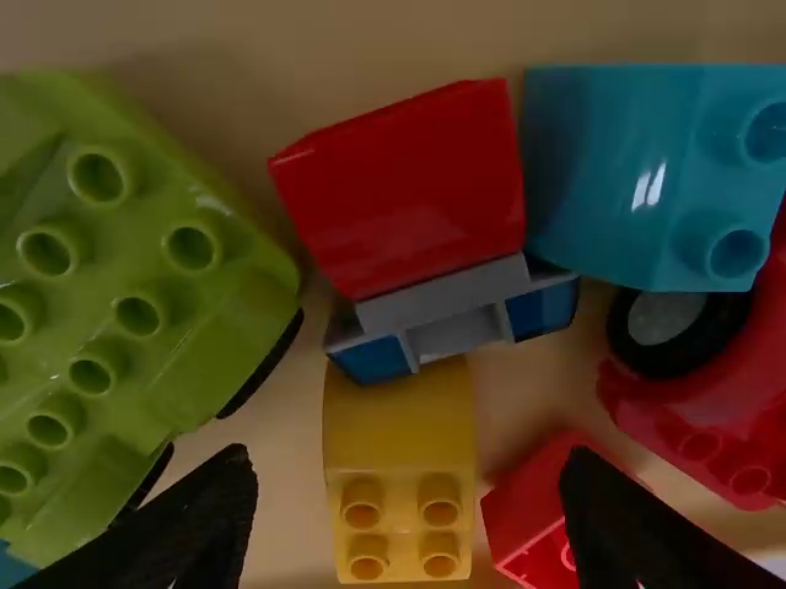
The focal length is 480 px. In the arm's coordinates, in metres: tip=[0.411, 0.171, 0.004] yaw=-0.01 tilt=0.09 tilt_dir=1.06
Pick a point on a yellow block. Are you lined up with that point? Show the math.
Yellow block: at (399, 436)
Spot straight below the gripper: (406, 473)
Offset right in the image ≈ -0.001 m
Offset up in the image ≈ 0.006 m
Image right, in the arm's axes = (cos(yaw), sin(yaw)) = (cos(-0.01), sin(-0.01)) = (1.000, -0.010)
Image up, in the arm's axes = (-sin(yaw), cos(yaw)) = (0.010, 1.000)
Move = offset right × image right + offset up × image up = -0.001 × (1.000, -0.010) + 0.006 × (0.010, 1.000) = (-0.001, 0.006) m
Target = tip + move = (0.411, 0.171) + (-0.001, 0.006) = (0.410, 0.177) m
Distance to move = √((-0.001)² + 0.006²) = 0.006 m
Lined up (within 0.02 m)? 0.006 < 0.02, so yes
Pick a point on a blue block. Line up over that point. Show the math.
Blue block: at (656, 162)
Spot straight below the gripper: (406, 473)
Offset right in the image ≈ 0.034 m
Offset up in the image ≈ 0.059 m
Image right, in the arm's axes = (cos(yaw), sin(yaw)) = (cos(-0.01), sin(-0.01)) = (1.000, -0.010)
Image up, in the arm's axes = (-sin(yaw), cos(yaw)) = (0.010, 1.000)
Move = offset right × image right + offset up × image up = 0.034 × (1.000, -0.010) + 0.059 × (0.010, 1.000) = (0.035, 0.059) m
Target = tip + move = (0.411, 0.171) + (0.035, 0.059) = (0.446, 0.230) m
Distance to move = √(0.035² + 0.059²) = 0.069 m
Lined up before moving (within 0.02 m)? 0.069 ≥ 0.02, so no
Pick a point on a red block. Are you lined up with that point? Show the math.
Red block: at (402, 195)
Spot straight below the gripper: (406, 473)
Offset right in the image ≈ -0.002 m
Offset up in the image ≈ 0.055 m
Image right, in the arm's axes = (cos(yaw), sin(yaw)) = (cos(-0.01), sin(-0.01)) = (1.000, -0.010)
Image up, in the arm's axes = (-sin(yaw), cos(yaw)) = (0.010, 1.000)
Move = offset right × image right + offset up × image up = -0.002 × (1.000, -0.010) + 0.055 × (0.010, 1.000) = (-0.001, 0.055) m
Target = tip + move = (0.411, 0.171) + (-0.001, 0.055) = (0.410, 0.226) m
Distance to move = √((-0.001)² + 0.055²) = 0.055 m
Lined up (within 0.02 m)? 0.055 ≥ 0.02, so no
